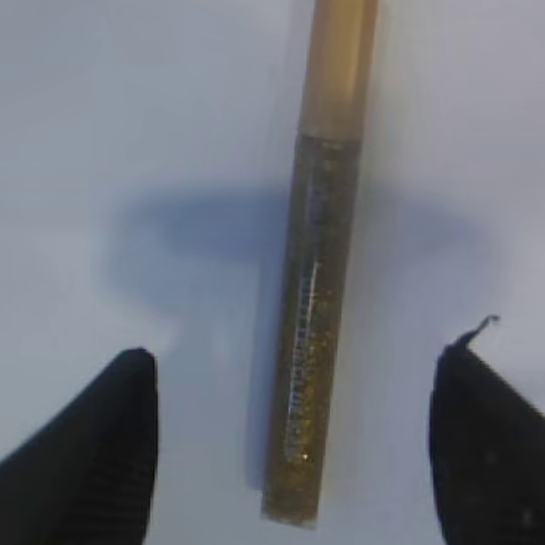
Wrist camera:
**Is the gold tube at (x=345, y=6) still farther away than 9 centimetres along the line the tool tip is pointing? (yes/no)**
No

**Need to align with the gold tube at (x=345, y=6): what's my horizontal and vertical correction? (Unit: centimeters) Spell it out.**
One centimetre right, six centimetres up

